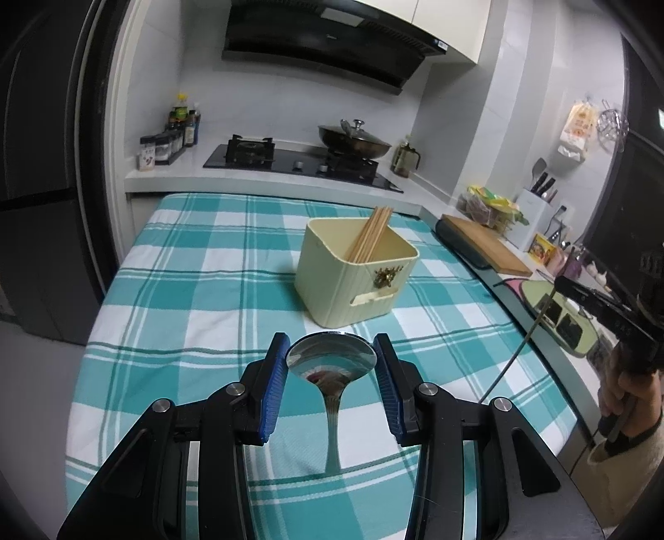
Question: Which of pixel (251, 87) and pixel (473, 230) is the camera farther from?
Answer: pixel (251, 87)

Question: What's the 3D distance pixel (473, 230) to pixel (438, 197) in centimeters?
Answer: 39.4cm

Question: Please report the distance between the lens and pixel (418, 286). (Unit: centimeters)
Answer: 54.5cm

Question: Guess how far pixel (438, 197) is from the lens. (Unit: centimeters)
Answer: 109.1cm

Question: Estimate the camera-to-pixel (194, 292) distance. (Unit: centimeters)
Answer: 37.4cm

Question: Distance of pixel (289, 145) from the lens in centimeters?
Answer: 115.8cm

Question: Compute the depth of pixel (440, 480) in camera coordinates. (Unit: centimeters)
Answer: 4.1cm

